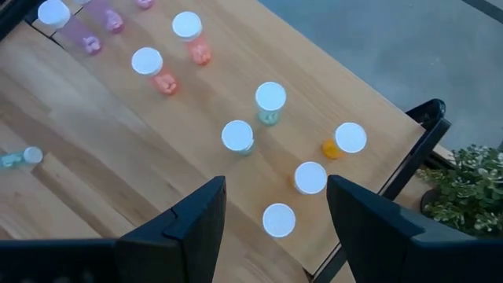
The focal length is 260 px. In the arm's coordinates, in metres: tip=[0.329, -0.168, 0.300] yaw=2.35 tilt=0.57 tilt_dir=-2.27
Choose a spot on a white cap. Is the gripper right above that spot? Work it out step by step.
White cap: at (350, 132)
Spot straight below the gripper: (275, 192)
Error right in the picture ≈ 0.062 m
Error up in the picture ≈ 0.047 m
Picture right, in the arm's axes = (cos(yaw), sin(yaw)) = (cos(2.35), sin(2.35)) = (-0.703, 0.711)
Picture up, in the arm's axes = (-sin(yaw), cos(yaw)) = (-0.711, -0.703)
Move = error right · picture right + error up · picture up = 0.062 · (-0.703, 0.711) + 0.047 · (-0.711, -0.703) = (-0.077, 0.011) m
Goal = tip + move = (0.329, -0.168) + (-0.077, 0.011) = (0.252, -0.157) m
Length of the move = √((-0.077)² + 0.011²) = 0.078 m
Lined up (within 0.02 m)? 0.078 ≥ 0.02, so no
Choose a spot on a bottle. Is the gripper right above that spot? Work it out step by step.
Bottle: at (147, 58)
Spot straight below the gripper: (275, 192)
Error right in the picture ≈ -0.115 m
Error up in the picture ≈ 0.116 m
Picture right, in the arm's axes = (cos(yaw), sin(yaw)) = (cos(2.35), sin(2.35)) = (-0.703, 0.711)
Picture up, in the arm's axes = (-sin(yaw), cos(yaw)) = (-0.711, -0.703)
Move = error right · picture right + error up · picture up = -0.115 · (-0.703, 0.711) + 0.116 · (-0.711, -0.703) = (-0.002, -0.163) m
Goal = tip + move = (0.329, -0.168) + (-0.002, -0.163) = (0.327, -0.331) m
Length of the move = √((-0.002)² + (-0.163)²) = 0.163 m
Lined up (within 0.02 m)? 0.163 ≥ 0.02, so no
